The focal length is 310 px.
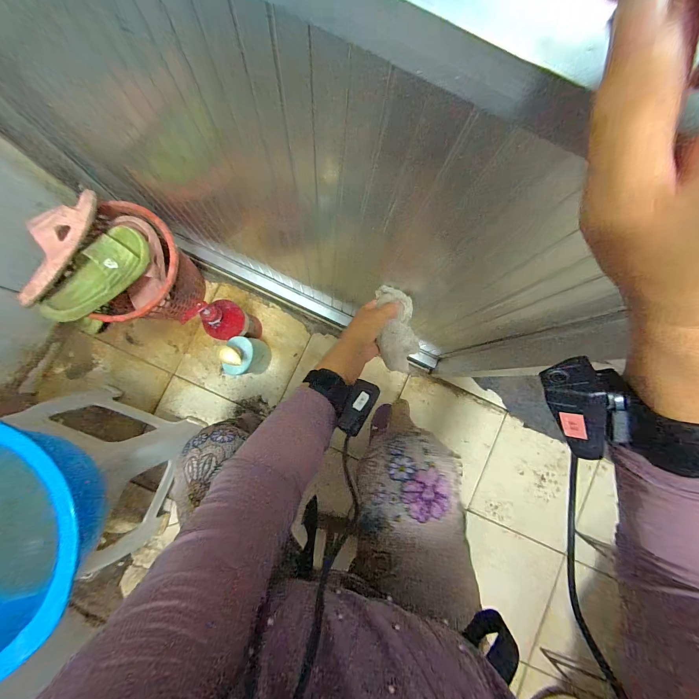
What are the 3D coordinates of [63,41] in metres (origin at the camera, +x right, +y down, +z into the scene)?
(-0.421, -0.453, 0.451)

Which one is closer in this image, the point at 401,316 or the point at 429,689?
the point at 429,689

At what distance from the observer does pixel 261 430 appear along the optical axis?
0.35 meters

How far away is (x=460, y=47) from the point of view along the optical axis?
0.430 ft

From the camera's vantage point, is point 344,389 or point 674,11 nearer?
point 674,11

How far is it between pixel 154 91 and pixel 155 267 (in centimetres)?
33.9

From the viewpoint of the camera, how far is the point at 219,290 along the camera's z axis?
0.89 metres

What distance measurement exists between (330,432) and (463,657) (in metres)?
0.23

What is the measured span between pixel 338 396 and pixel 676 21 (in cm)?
36.9

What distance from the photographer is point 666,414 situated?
0.15m

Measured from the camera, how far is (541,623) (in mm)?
799

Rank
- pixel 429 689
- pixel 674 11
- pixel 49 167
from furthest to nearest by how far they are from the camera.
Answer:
pixel 49 167, pixel 429 689, pixel 674 11

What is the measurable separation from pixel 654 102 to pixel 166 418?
0.99m

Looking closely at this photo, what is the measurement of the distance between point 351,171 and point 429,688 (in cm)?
74.9

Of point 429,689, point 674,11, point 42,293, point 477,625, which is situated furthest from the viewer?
point 42,293

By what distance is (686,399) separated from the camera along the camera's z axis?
14.4cm

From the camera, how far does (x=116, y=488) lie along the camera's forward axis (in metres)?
0.61

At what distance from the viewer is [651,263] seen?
0.11m

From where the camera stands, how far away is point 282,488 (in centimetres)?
32.4

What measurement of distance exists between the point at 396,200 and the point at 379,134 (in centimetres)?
12.8

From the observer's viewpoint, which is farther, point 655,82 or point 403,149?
point 403,149

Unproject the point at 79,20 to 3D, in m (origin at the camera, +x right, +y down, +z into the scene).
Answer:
(-0.387, -0.472, 0.440)

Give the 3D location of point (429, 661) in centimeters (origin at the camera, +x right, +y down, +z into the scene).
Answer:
(5.9, 23.1, 22.7)
